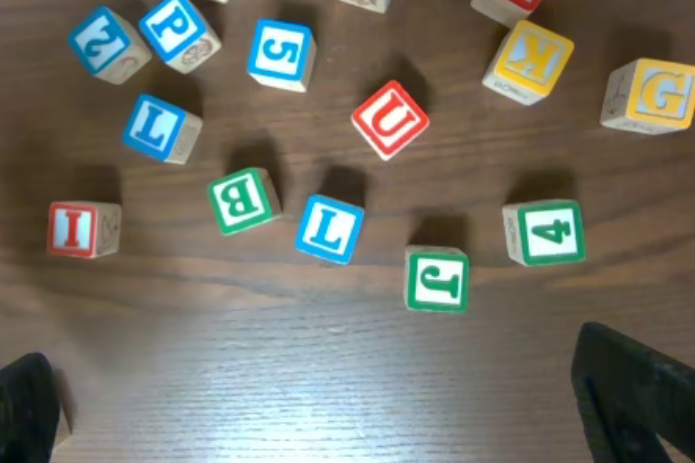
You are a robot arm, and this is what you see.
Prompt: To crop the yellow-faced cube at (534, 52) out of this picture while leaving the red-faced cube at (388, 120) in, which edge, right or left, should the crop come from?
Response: Right.

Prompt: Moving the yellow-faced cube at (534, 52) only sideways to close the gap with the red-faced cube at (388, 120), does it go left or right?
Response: Left.

